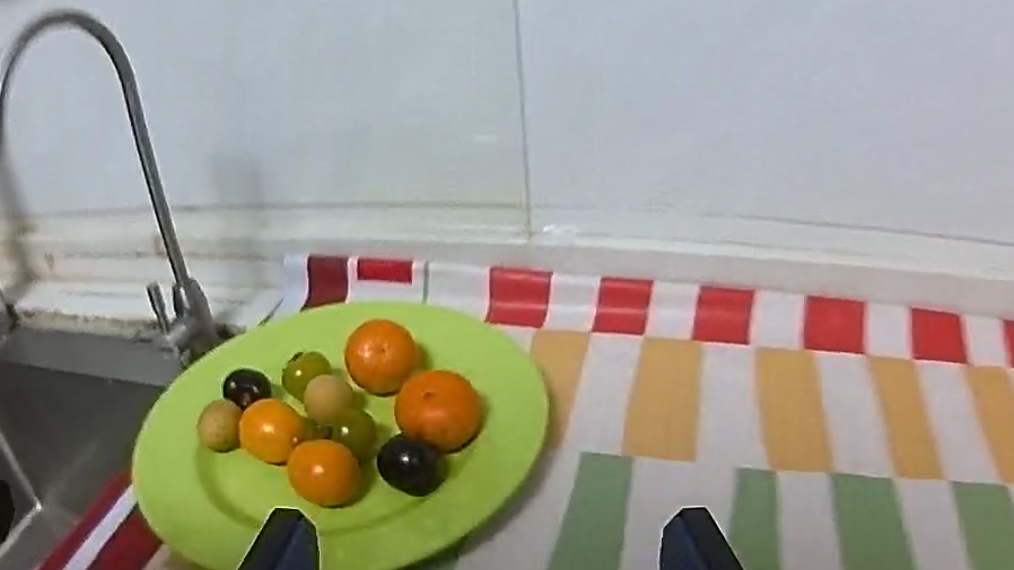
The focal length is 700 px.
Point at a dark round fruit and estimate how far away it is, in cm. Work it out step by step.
Location: (412, 466)
Edge pixels: (380, 448), (440, 482)
Apparent size = sqrt((440 - 380)^2 + (482 - 448)^2) = 69 px
Physical size: about 3.2 cm
Depth = focal length * physical size / apparent size = 700 * 3.2 / 69 = 32.5 cm
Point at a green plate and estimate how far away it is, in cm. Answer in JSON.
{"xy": [206, 502], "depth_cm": 31.1}
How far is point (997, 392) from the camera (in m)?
0.341
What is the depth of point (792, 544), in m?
0.278
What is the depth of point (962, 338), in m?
0.379
